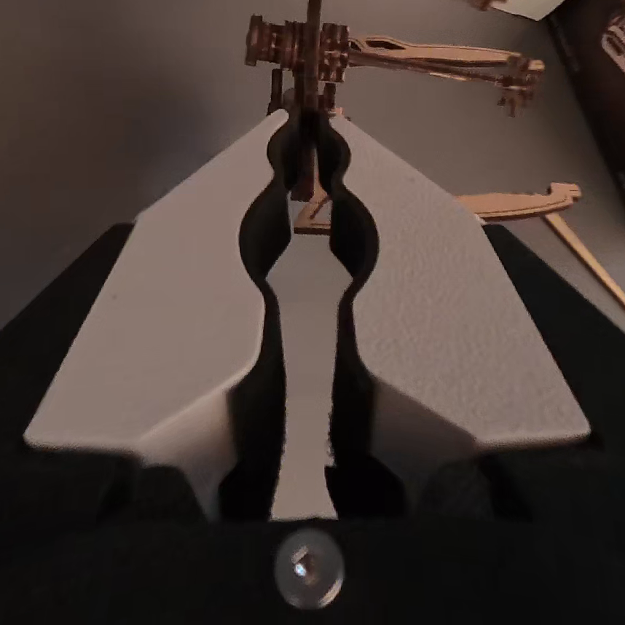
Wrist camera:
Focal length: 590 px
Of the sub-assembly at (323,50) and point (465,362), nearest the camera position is point (465,362).
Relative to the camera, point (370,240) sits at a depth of 94 millimetres.
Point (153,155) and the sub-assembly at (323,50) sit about 92 millimetres from each other.
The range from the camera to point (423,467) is 76 millimetres.
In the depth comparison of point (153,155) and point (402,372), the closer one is point (402,372).
